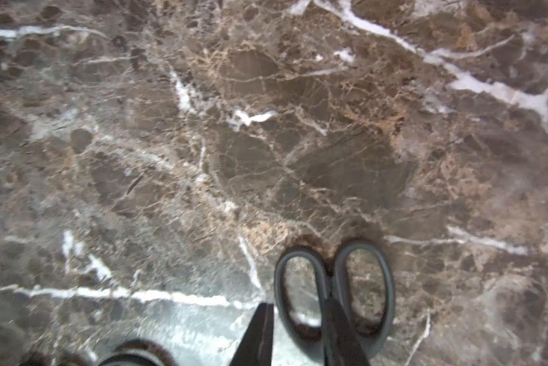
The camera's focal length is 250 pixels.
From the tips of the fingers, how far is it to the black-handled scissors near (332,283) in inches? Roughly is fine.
2 inches.
